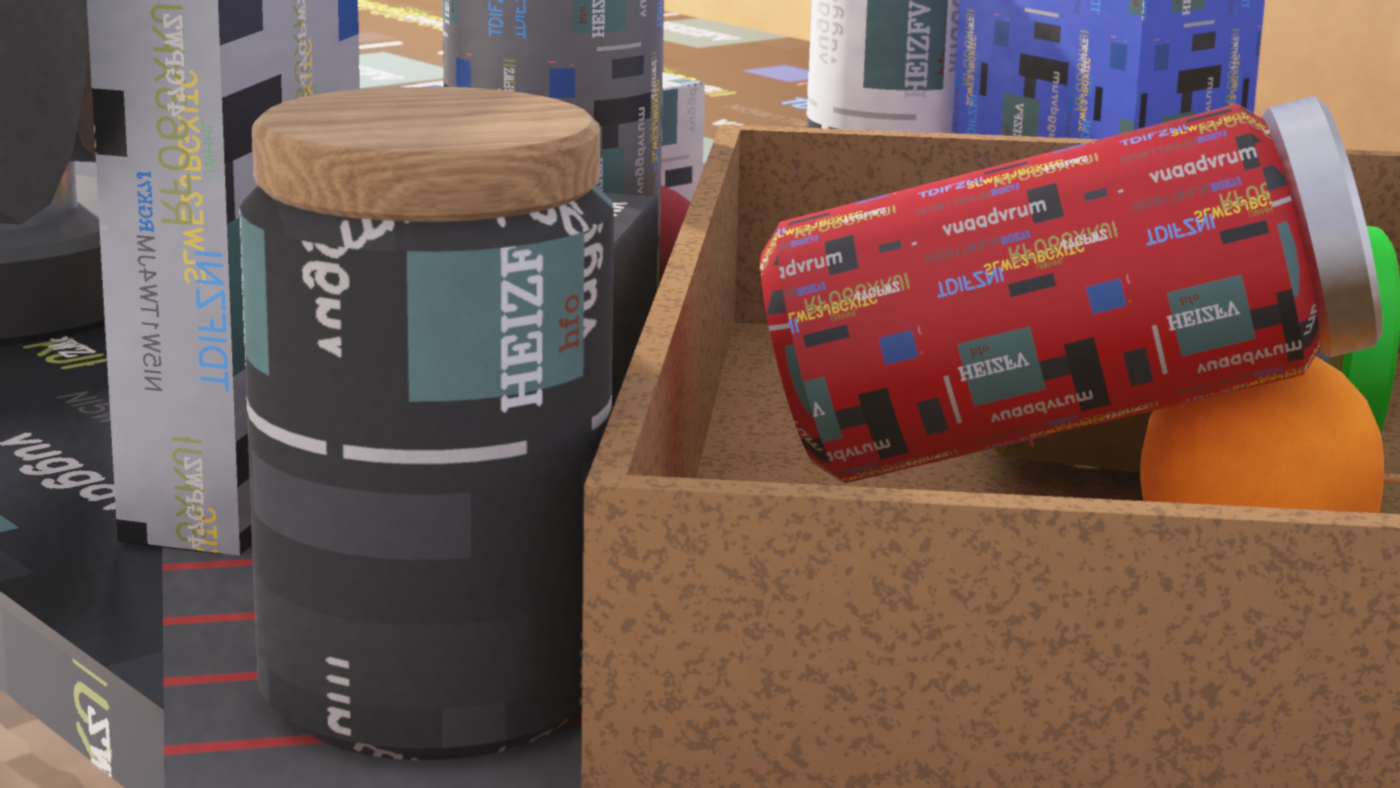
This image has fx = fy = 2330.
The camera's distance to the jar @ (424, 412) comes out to 19 inches.
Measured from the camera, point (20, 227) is 33 inches away.
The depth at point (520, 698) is 21 inches.
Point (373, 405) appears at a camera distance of 19 inches.
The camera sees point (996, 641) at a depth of 19 inches.
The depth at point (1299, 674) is 19 inches.
